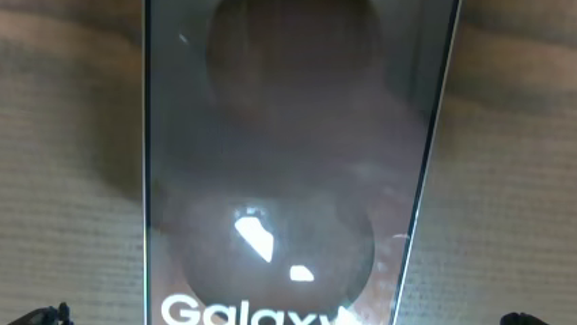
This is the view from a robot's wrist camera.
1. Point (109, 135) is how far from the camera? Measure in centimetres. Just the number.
12.7
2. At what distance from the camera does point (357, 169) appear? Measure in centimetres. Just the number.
12.0
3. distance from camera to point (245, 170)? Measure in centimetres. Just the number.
12.0
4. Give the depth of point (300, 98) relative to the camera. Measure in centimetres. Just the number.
11.4
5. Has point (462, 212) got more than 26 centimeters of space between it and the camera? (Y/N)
N
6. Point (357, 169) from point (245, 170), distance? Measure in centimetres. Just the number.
3.1
